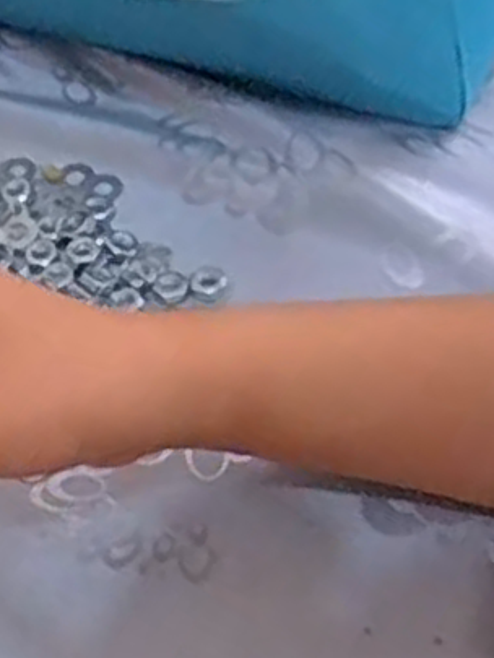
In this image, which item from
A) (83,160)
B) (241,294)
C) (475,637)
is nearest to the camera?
(475,637)

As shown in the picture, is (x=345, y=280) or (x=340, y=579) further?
(x=345, y=280)

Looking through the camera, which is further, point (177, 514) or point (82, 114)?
point (82, 114)

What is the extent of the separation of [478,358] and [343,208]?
131 millimetres

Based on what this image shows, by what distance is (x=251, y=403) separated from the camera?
307 millimetres

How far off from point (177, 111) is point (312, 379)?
0.204 m

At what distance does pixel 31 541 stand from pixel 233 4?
214mm

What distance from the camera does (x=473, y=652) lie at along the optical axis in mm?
329

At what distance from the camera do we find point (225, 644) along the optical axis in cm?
33.0

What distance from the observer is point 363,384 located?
1.027 ft

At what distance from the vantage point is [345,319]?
31.4 centimetres

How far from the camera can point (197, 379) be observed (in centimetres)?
29.9

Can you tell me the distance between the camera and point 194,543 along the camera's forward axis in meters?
0.351

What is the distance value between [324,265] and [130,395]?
0.149 metres

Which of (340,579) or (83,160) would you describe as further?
(83,160)

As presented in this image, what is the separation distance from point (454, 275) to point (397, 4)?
0.107 m

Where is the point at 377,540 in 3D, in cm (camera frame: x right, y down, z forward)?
(4.3, 7.0, 35.2)

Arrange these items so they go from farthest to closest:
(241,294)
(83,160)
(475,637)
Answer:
(83,160) → (241,294) → (475,637)

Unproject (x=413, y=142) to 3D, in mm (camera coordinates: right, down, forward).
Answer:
(72, -80, 457)

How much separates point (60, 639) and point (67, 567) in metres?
0.024

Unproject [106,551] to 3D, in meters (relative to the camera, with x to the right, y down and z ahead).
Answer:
(-0.047, 0.074, 0.352)

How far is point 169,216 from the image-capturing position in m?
0.437

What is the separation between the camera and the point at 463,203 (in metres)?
0.431
